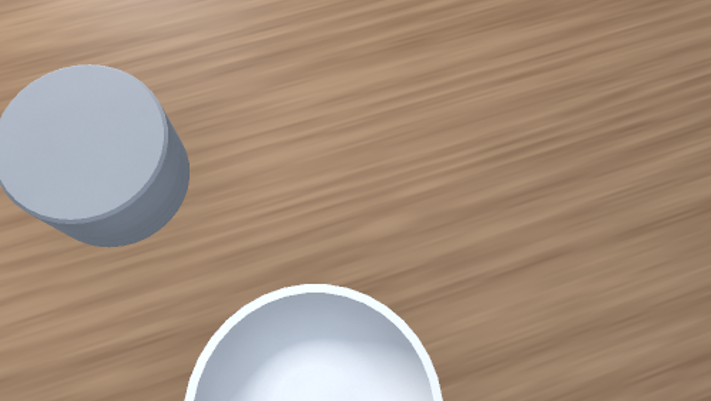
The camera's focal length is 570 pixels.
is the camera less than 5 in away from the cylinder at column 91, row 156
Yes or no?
no

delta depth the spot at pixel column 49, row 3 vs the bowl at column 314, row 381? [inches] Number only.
1.6

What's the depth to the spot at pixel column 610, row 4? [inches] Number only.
10.8

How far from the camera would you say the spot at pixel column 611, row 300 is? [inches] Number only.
9.2

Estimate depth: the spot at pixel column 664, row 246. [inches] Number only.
9.5

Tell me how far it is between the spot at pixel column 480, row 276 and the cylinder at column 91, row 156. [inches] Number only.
6.0

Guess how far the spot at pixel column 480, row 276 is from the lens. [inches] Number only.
9.1

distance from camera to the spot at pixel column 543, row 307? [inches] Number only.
9.0

